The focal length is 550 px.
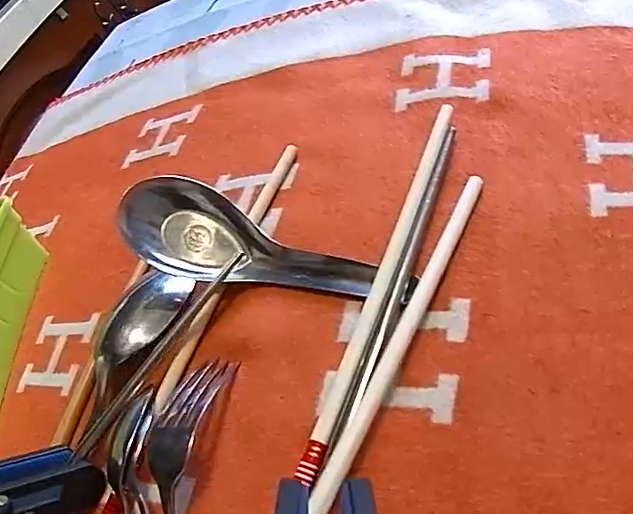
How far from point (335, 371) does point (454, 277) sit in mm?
53

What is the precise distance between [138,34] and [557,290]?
473mm

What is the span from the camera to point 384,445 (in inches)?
6.27

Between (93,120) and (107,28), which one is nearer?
(93,120)

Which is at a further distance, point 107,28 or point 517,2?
point 107,28

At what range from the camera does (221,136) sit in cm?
29.5

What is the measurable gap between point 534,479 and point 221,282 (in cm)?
14.0

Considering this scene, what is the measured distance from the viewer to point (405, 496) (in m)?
0.147

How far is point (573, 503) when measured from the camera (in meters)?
0.126

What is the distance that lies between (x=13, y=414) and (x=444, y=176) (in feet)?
0.774

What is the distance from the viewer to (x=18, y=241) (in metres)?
0.280

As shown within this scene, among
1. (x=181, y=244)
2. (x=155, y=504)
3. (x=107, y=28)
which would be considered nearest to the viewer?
(x=155, y=504)

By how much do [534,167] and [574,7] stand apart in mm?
132

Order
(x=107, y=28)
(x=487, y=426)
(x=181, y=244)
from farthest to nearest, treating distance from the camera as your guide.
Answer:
(x=107, y=28), (x=181, y=244), (x=487, y=426)

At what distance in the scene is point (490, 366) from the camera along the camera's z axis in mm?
161

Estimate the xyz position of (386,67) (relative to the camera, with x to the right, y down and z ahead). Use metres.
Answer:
(0.036, -0.102, 0.274)

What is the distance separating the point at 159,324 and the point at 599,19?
0.875ft

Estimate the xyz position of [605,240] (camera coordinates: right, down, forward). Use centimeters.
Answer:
(10.0, -0.9, 17.0)

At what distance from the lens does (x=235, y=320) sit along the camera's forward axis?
0.698ft

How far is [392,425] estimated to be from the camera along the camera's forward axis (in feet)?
0.532

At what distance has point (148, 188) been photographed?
0.702ft

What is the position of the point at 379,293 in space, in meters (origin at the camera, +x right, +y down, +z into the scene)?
(0.022, 0.012, 0.186)

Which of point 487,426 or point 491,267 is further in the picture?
point 491,267
